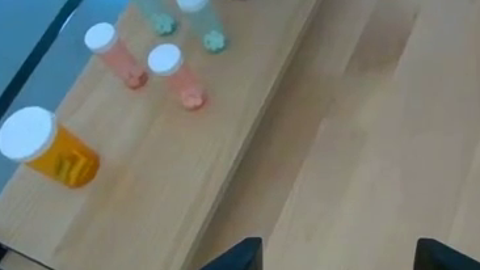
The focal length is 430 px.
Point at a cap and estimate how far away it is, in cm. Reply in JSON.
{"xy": [29, 127], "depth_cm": 31.9}
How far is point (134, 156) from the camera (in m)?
0.37
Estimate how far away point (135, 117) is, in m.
0.39
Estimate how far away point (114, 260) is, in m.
0.34
